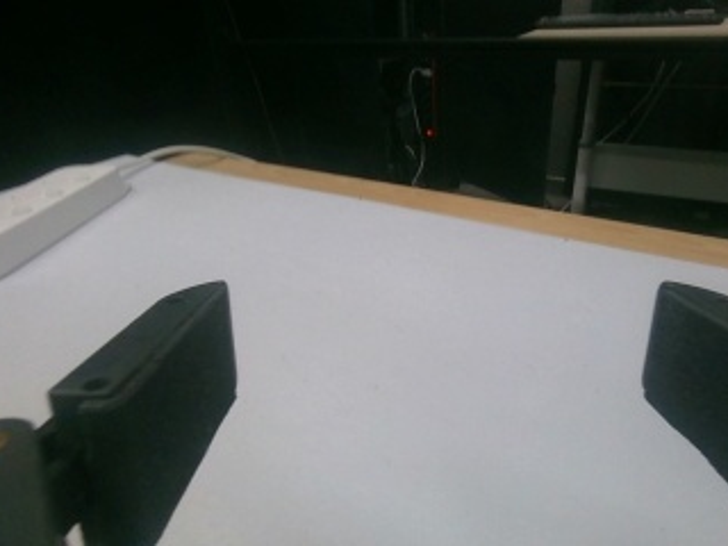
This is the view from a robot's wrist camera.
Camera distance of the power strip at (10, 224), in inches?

about 16.2 inches

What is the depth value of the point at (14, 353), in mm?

about 307 millimeters

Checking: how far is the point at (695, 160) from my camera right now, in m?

about 1.558 meters

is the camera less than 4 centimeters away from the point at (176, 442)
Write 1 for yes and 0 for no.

0

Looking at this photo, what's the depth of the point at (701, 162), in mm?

about 1543 millimeters

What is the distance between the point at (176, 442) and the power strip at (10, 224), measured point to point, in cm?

about 43.2 centimeters

